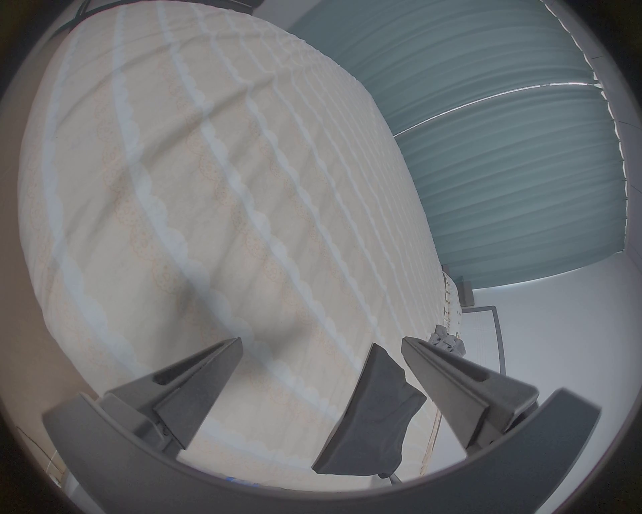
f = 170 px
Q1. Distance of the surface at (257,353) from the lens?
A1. 132 millimeters

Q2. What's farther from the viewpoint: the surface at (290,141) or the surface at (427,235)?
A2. The surface at (427,235)

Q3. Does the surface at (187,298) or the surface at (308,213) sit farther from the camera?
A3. The surface at (308,213)

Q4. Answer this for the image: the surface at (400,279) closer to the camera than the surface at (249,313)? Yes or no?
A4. No

